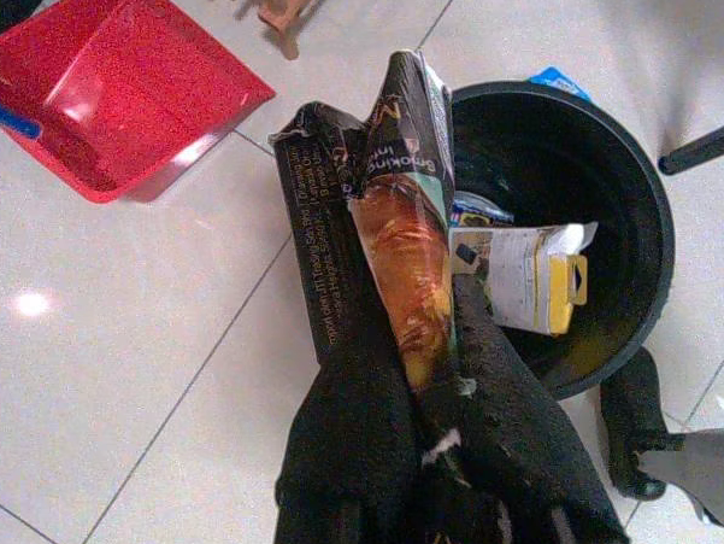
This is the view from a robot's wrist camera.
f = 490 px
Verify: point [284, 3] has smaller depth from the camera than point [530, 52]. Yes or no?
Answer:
yes
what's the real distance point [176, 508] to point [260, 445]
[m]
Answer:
roughly 0.13 m
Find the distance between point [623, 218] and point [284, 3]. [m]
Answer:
roughly 0.42 m
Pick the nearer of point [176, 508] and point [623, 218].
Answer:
point [623, 218]
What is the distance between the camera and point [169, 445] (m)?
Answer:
roughly 0.63 m
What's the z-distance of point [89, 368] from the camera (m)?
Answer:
roughly 0.63 m
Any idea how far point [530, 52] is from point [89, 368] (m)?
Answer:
roughly 0.71 m
